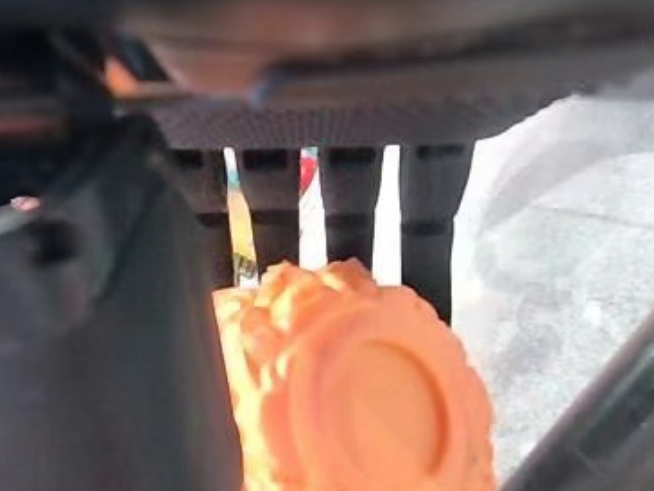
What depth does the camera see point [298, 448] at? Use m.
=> Approximately 0.099 m
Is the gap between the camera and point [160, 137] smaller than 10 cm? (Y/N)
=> Y
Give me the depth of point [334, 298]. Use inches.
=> Approximately 4.6 in
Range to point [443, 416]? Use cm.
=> Approximately 11.5 cm
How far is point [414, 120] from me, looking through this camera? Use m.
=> Approximately 0.076 m
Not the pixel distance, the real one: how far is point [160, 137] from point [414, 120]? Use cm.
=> Approximately 3.7 cm
